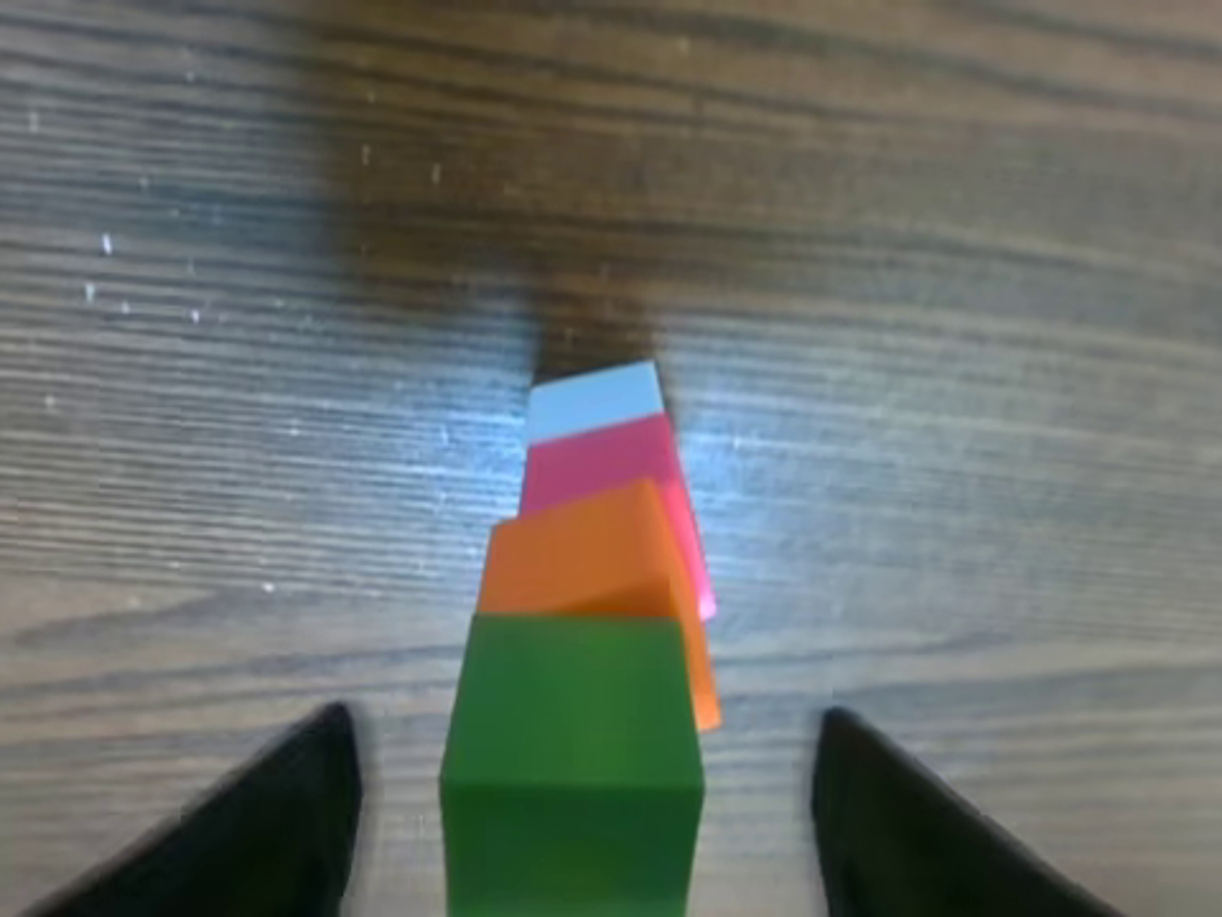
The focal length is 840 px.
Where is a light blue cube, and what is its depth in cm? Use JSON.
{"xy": [594, 403], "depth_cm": 15.7}
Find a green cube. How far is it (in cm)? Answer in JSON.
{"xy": [568, 750], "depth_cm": 8.2}
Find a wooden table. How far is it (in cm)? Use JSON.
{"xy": [82, 383], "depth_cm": 17.0}
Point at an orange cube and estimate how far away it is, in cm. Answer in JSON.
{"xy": [584, 566], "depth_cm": 10.9}
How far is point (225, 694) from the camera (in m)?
0.20
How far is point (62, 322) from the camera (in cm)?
16.4
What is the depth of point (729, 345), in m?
0.17
